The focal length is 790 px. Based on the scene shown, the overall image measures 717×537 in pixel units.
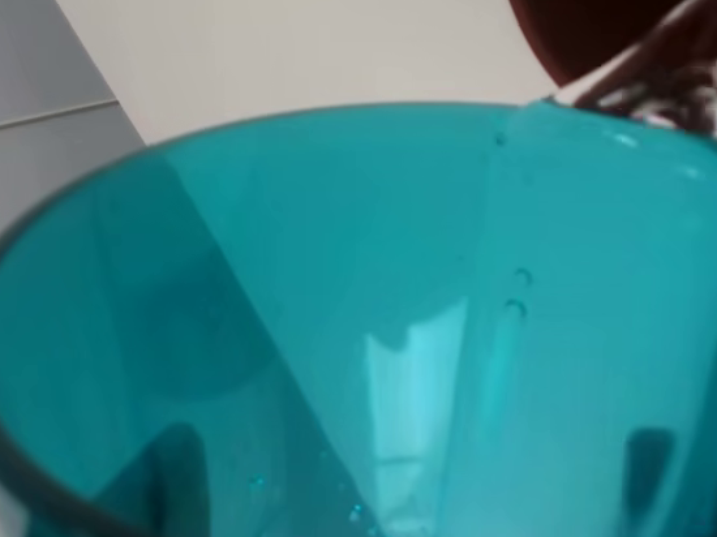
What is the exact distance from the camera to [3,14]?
62.6 centimetres

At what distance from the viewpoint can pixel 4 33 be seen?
0.624 m

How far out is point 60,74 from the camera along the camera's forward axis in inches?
25.22

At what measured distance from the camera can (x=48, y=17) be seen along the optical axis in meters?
0.640

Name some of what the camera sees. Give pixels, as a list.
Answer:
- teal cup [347,334]
- red cup [606,8]
